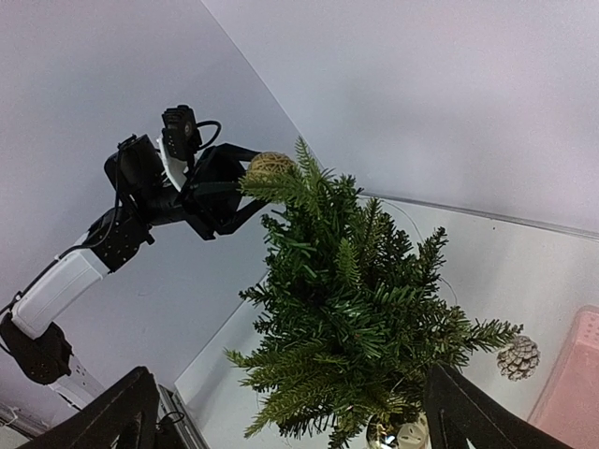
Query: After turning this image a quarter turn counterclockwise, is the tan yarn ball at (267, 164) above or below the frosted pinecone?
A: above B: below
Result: B
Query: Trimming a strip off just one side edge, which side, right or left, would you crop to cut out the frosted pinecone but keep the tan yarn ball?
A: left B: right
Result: B
